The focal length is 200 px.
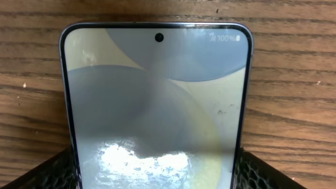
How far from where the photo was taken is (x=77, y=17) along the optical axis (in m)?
0.078

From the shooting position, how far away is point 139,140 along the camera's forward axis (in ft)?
0.306

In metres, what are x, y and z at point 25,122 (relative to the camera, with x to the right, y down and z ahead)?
(-0.064, 0.013, 0.088)

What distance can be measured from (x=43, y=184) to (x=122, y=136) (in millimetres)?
35

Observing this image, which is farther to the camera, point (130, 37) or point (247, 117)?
point (247, 117)

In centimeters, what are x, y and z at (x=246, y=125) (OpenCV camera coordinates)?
(3.9, 1.5, 10.2)

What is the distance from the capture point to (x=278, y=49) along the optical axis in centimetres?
9.2

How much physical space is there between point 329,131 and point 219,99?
0.068 meters

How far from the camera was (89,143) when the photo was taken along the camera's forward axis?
0.091m

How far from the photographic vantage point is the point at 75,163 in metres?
0.090

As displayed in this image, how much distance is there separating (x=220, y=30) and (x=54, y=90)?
0.247ft

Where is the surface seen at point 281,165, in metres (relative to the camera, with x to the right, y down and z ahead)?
(0.062, 0.039, 0.113)

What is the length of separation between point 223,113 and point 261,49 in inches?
1.32

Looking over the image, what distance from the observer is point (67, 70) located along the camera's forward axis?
0.267 feet

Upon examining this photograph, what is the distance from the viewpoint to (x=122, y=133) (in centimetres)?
9.2

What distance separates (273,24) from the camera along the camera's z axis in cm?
8.8

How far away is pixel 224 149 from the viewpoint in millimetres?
99

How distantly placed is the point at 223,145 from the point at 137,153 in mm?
41
